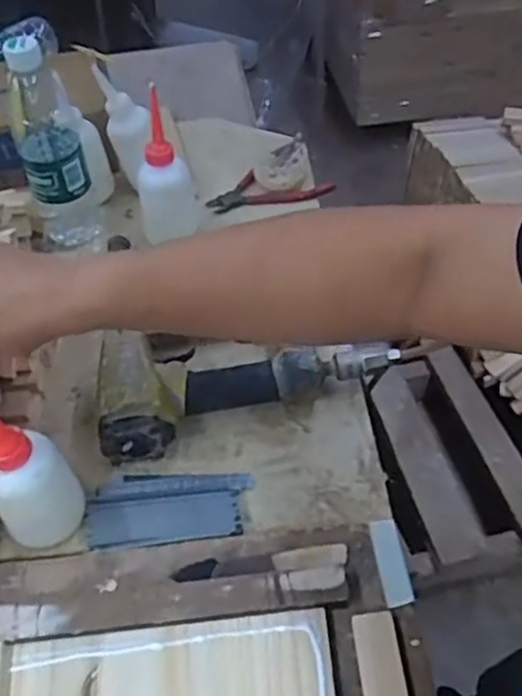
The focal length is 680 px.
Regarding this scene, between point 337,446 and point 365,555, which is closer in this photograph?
point 365,555

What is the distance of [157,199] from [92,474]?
290 millimetres

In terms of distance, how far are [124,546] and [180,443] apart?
102mm

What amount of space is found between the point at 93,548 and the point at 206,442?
5.03 inches

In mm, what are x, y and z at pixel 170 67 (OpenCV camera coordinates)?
(-141, -436, 1032)

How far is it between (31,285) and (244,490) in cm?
24.4

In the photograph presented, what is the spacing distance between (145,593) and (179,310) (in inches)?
8.25

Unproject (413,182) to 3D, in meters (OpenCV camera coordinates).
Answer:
(0.342, -0.372, 1.517)

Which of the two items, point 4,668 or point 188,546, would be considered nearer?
point 4,668

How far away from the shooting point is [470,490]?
1245 millimetres

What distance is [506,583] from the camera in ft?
3.966

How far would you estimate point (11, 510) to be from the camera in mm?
500

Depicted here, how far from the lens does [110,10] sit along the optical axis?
1.402m

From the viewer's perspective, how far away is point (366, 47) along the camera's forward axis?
1.774 m

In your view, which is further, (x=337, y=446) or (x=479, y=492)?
(x=479, y=492)

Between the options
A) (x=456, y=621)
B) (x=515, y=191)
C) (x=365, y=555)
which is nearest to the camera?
(x=365, y=555)

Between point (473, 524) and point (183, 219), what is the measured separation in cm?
76.6

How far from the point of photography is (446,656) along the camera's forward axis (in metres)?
1.092

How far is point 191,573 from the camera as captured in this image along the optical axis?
516mm

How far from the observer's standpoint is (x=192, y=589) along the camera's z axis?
19.33 inches

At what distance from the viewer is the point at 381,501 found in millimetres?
555

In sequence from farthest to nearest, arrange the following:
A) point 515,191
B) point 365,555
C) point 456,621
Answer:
point 515,191, point 456,621, point 365,555

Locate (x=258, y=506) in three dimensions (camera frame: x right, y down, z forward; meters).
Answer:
(-0.002, 0.127, 0.554)
